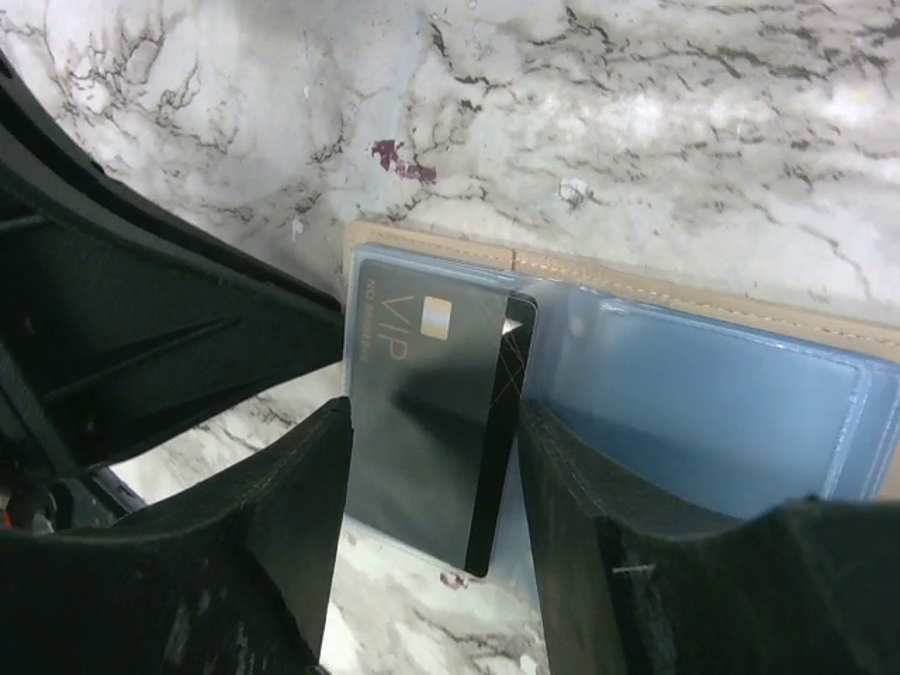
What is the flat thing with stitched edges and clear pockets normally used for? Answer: Holding and protecting cards.
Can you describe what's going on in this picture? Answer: Black gripper fingers are positioned around a dark grey card marked VIP, which sits in a clear pocket of a holder with a tan stitched edge. Next to it is another pocket that looks blue. Everything rests on a white and grey marble-patterned surface with a few chipped or stained spots.
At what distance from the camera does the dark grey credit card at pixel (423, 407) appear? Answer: about 6.2 inches
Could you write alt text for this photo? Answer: Black gripper fingers around a dark VIP card in a clear-pocketed holder on a marble-patterned surface.
